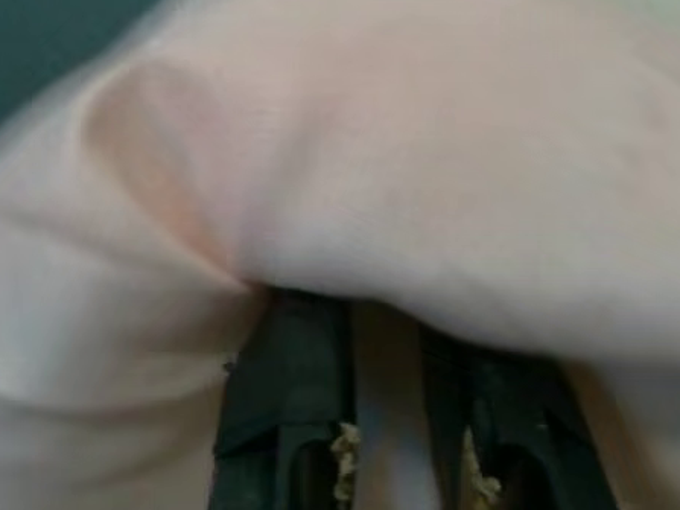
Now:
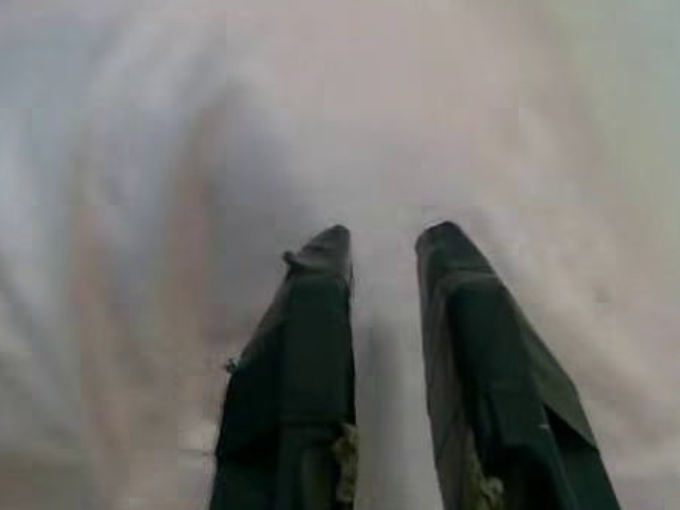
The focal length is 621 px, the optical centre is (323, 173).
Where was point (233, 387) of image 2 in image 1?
on the gripper
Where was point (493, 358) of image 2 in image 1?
on the gripper
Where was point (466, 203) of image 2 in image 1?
hidden
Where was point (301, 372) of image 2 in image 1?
on the gripper
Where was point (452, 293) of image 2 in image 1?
on the gripper
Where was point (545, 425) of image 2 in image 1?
on the gripper
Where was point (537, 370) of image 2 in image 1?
on the gripper
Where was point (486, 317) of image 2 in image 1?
on the gripper
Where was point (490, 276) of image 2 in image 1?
on the gripper
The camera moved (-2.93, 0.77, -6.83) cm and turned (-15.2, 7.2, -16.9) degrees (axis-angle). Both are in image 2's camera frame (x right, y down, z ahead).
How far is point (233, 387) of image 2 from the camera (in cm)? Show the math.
Same point in image 1: it moves with the camera, so can't triangulate
Depth by eye ≈ 7.5 cm
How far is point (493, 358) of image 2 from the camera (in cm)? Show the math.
Same point in image 1: it moves with the camera, so can't triangulate
Depth by eye ≈ 7.1 cm
